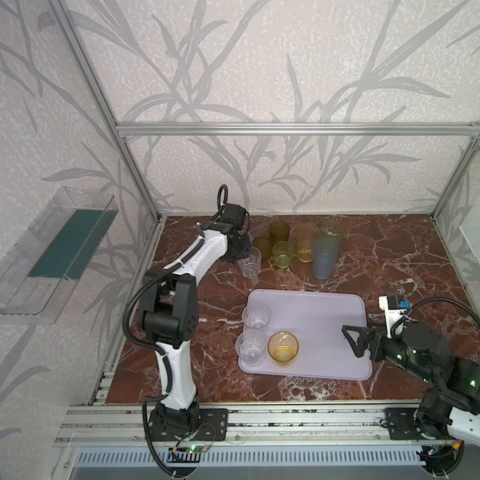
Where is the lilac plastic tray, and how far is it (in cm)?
(318, 320), 96.7 cm
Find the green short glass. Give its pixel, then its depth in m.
(283, 251), 1.072 m
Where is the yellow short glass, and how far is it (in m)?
(283, 346), 0.869 m
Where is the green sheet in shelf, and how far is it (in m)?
(81, 235), 0.676 m
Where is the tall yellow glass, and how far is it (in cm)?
(304, 234), 104.8 cm
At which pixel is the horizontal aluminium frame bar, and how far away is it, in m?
(457, 129), 0.969 m
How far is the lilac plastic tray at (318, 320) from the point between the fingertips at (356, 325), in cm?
24.5
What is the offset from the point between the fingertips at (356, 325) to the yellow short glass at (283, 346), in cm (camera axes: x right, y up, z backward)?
-18.1, -10.0, -13.3
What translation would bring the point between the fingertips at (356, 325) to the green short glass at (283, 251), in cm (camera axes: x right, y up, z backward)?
-18.1, 17.4, -33.6
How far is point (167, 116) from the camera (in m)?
0.95
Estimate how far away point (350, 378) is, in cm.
82.3
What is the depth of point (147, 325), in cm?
53.5
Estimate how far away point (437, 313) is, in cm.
96.1
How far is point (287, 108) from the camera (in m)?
0.94
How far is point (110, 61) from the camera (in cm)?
82.7
